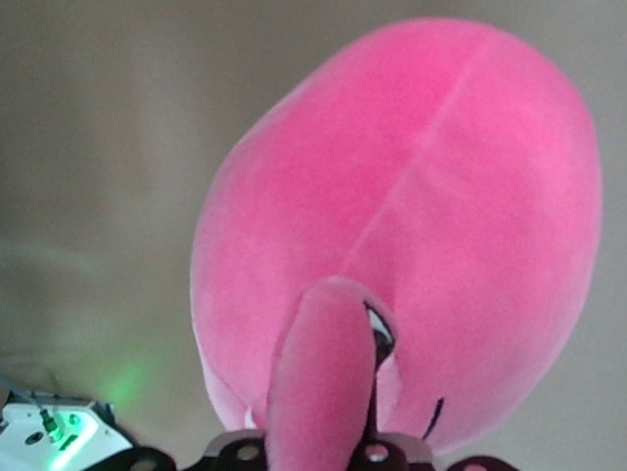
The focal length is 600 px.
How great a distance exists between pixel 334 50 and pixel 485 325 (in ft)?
1.282

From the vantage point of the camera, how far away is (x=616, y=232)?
20.32 inches

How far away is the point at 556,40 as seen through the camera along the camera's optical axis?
45.1cm

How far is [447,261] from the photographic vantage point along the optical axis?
0.164 m

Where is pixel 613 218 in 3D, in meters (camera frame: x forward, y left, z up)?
(0.511, -0.268, 0.015)

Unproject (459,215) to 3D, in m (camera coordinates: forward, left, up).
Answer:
(0.169, -0.042, 0.006)

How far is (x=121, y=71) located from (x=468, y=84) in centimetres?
48.3

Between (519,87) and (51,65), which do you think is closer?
(519,87)

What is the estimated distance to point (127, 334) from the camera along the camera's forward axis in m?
0.786

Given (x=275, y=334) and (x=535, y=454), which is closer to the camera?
(x=275, y=334)

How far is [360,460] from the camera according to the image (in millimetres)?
120

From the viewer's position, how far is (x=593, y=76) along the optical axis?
1.492 feet

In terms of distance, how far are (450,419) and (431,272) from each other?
46mm

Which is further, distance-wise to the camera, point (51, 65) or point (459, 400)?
point (51, 65)

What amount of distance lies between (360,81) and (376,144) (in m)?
0.024

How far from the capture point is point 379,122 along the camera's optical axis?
17.6 centimetres

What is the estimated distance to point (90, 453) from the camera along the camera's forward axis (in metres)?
0.913

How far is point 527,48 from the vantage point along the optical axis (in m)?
0.196

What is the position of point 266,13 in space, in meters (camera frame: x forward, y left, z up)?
(0.512, 0.040, 0.192)

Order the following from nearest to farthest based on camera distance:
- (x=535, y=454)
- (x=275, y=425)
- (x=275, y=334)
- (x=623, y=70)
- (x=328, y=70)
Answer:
(x=275, y=425) < (x=275, y=334) < (x=328, y=70) < (x=623, y=70) < (x=535, y=454)

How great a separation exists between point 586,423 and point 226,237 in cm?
59.7

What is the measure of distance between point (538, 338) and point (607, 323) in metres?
0.443

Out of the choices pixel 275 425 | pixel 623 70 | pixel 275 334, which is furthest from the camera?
pixel 623 70
